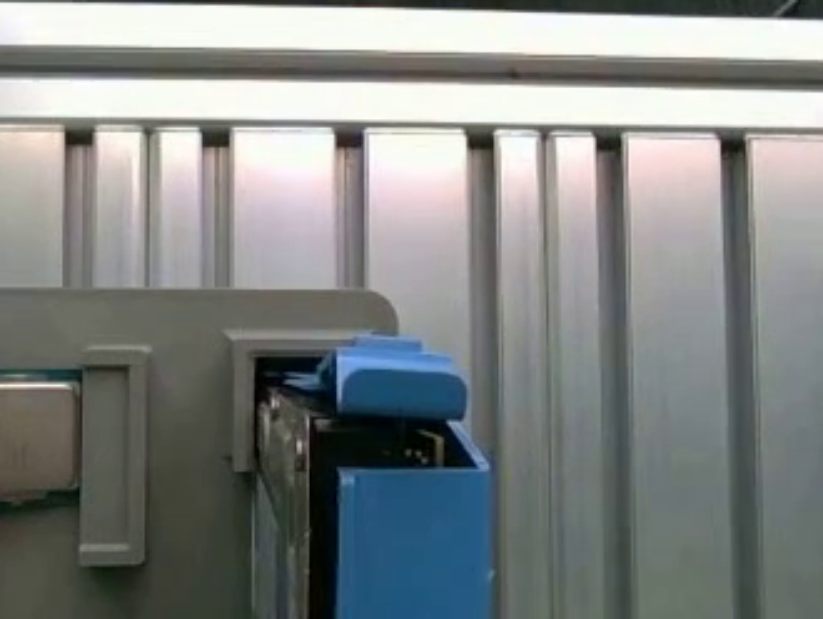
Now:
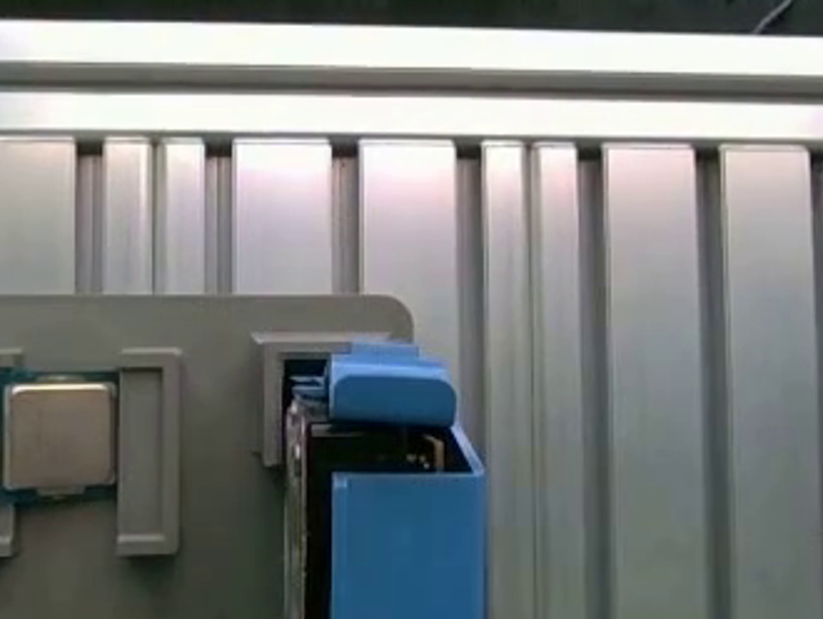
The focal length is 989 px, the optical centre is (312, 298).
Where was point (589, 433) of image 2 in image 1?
[603, 437]
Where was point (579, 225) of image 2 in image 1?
[598, 219]
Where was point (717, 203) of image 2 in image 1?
[743, 195]
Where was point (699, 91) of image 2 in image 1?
[721, 70]
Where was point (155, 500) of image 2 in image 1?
[120, 507]
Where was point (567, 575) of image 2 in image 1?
[579, 591]
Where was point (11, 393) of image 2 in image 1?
out of view
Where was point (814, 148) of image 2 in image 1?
out of view
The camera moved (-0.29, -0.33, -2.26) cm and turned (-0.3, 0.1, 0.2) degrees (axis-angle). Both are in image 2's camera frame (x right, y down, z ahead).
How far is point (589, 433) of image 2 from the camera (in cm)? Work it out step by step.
Same point in image 1: (603, 437)
Lens distortion: small
With the camera's turn undone = (603, 437) rotated by (0.3, -0.1, -0.2) degrees = (601, 431)
Disparity in x = 601 - 589 = 12 px
Pixels from centre = 601 - 312 = 289 px
Depth = (focal length × move right - pixels from centre × move ahead) / disparity = (989 × (-0.29) - 289 × (-2.26)) / 12 = (-286.81 - (-653.14)) / 12 = 366.33 / 12 = 30.5 cm
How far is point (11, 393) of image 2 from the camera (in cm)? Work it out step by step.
Same point in image 1: out of view, so can't triangulate
Depth by eye ≈ 27.8 cm
